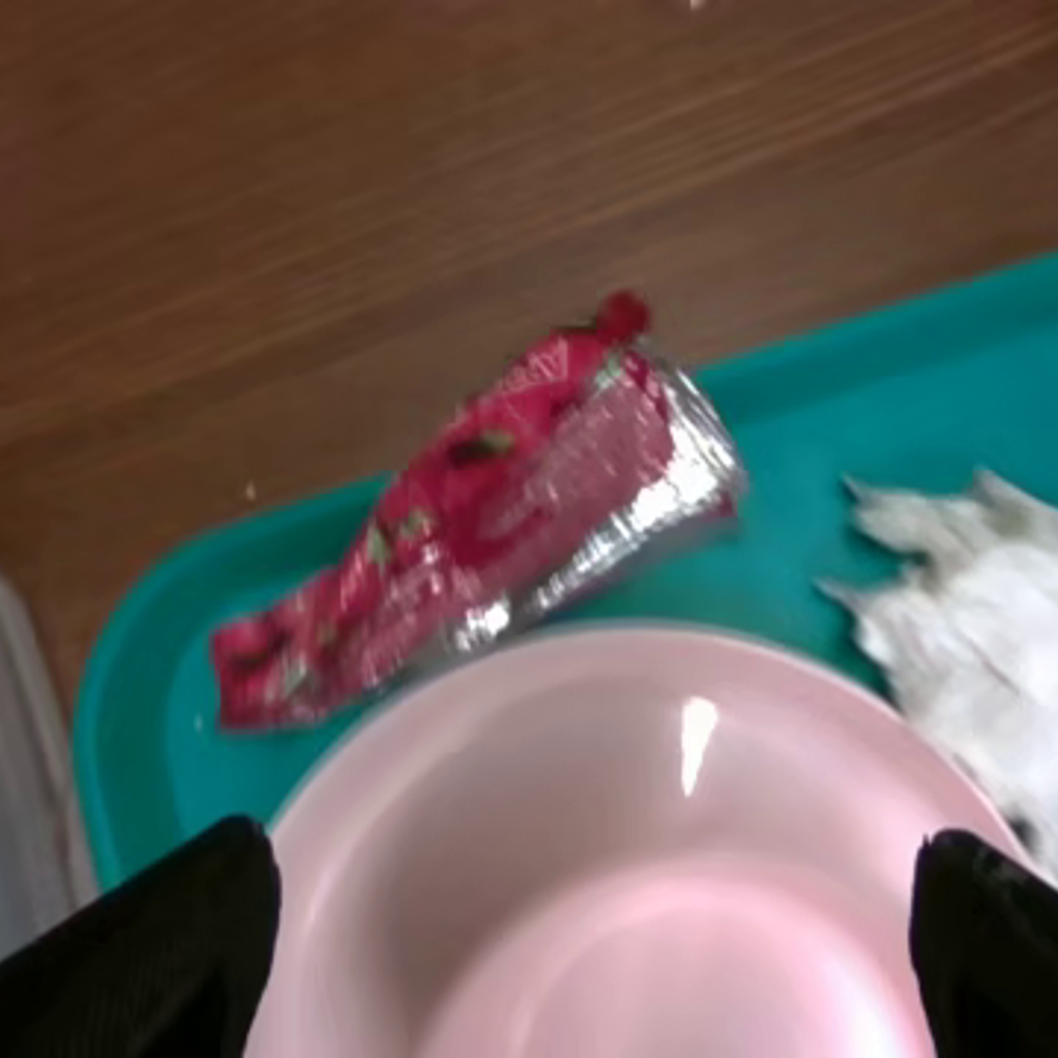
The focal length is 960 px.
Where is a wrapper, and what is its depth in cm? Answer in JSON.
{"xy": [580, 468], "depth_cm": 22.0}
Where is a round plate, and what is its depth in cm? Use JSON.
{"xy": [601, 847], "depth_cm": 21.9}
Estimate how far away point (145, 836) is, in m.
0.226
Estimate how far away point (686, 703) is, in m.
0.214
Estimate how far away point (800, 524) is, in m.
0.245
